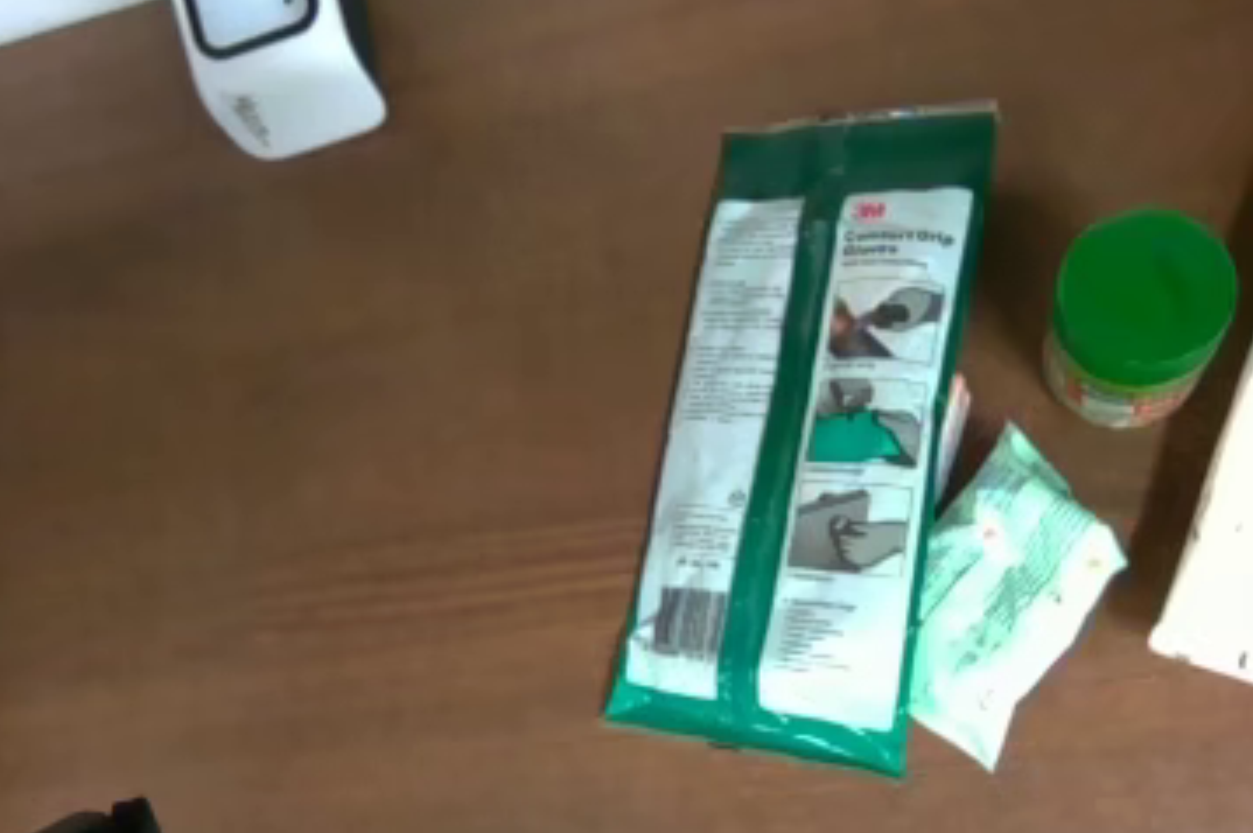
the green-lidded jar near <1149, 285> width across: 6.3 centimeters
